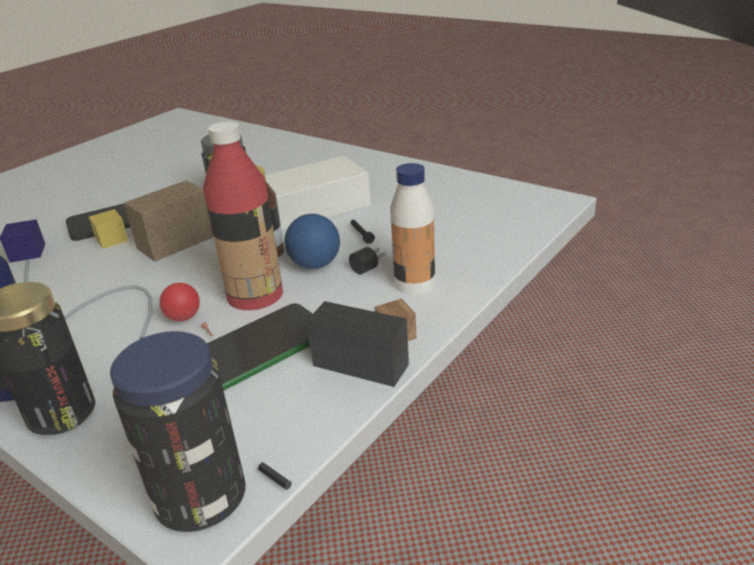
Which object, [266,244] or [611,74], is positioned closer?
[266,244]

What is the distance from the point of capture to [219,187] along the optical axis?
26.97 inches

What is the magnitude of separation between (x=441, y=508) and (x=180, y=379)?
3.430ft

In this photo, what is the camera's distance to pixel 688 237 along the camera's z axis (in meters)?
2.229

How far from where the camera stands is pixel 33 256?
2.925 ft

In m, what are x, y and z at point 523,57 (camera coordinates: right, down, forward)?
(0.905, -1.397, 4.223)

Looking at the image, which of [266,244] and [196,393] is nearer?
[196,393]

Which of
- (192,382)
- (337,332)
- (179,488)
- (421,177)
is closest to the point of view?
(192,382)

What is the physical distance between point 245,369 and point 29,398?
18.7 cm

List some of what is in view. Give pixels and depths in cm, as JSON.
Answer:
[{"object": "bottle", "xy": [241, 223], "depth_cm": 70.2}, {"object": "block", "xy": [358, 343], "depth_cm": 62.5}]

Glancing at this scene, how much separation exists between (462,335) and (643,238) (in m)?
1.734

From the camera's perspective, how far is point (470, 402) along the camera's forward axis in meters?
1.635

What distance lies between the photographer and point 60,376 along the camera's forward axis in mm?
581

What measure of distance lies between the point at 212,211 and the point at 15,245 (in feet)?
1.132

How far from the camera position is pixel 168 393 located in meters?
0.440

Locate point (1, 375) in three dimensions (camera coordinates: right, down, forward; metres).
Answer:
(-0.351, 0.087, 0.637)

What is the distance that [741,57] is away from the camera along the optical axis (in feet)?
12.879

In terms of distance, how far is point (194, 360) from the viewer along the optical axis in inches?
18.06
